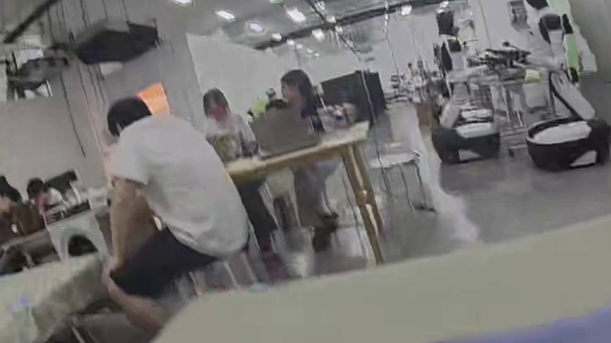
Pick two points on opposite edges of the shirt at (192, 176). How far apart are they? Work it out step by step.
True size ≈ 36.0 cm
Opposite edges: (156, 215), (216, 153)
Apparent size = √((216 - 156)² + (215 - 153)²) = 86 px
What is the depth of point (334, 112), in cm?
210.9
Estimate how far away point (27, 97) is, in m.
5.373
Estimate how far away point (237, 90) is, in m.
7.765
